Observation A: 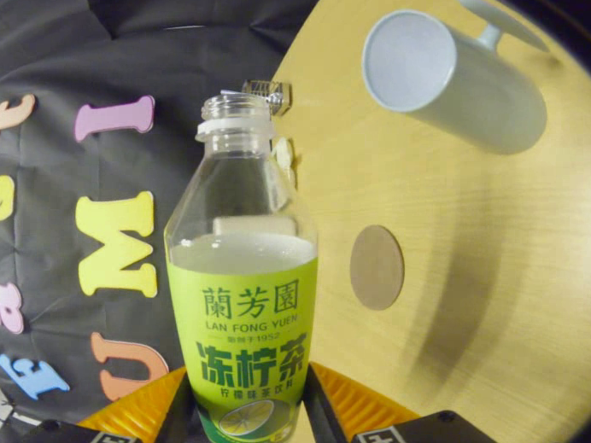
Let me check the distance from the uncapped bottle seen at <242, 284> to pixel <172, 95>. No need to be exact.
Approx. 0.84 metres
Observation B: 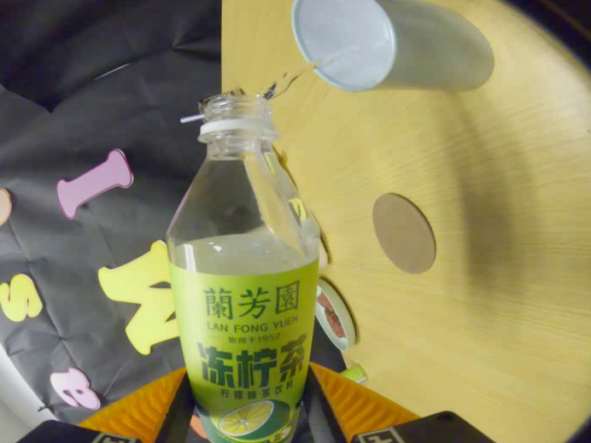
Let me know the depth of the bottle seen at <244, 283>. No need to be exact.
Approx. 0.09 metres
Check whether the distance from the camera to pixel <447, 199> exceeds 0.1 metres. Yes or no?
Yes
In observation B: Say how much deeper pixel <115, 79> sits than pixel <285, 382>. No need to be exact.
Approx. 0.58 metres
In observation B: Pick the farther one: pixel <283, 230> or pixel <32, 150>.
Pixel <32, 150>
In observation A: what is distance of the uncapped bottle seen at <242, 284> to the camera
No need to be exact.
Approx. 0.09 metres
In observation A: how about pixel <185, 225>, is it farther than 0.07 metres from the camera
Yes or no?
Yes
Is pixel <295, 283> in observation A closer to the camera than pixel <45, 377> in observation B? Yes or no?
Yes
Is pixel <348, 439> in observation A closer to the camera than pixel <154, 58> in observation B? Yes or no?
Yes
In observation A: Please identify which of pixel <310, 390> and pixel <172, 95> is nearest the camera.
Pixel <310, 390>
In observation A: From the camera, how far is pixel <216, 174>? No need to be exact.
Approx. 0.10 metres
